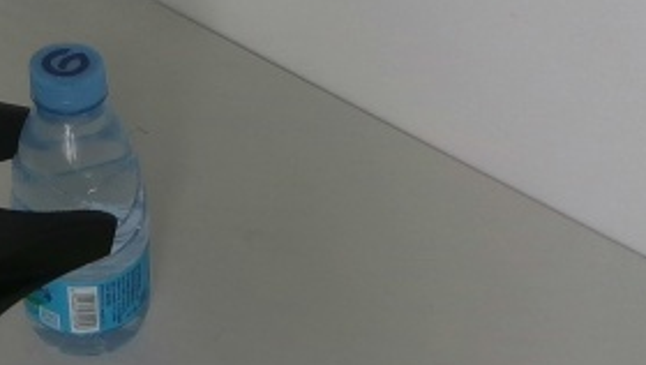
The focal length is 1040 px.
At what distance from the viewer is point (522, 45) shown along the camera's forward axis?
595 mm

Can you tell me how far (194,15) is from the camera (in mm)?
740

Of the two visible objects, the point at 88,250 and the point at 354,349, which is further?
the point at 354,349

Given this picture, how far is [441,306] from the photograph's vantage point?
0.59m

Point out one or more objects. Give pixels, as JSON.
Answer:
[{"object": "water bottle", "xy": [81, 162]}]

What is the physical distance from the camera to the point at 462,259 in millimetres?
618

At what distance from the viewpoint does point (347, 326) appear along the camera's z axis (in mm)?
566

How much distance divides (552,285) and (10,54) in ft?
1.29

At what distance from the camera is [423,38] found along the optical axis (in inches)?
24.74

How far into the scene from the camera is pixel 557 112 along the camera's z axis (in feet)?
1.99

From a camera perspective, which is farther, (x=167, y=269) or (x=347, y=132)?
(x=347, y=132)

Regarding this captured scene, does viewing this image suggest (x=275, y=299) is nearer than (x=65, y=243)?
No

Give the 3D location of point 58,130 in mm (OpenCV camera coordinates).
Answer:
(-112, -22, 438)

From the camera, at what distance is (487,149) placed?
64.6cm

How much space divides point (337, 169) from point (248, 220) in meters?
0.08

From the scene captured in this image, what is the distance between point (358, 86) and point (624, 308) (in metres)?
0.21

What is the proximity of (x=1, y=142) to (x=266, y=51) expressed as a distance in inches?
11.08

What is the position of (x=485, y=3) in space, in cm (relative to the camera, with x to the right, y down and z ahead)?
(8.8, -9.7, 59.4)
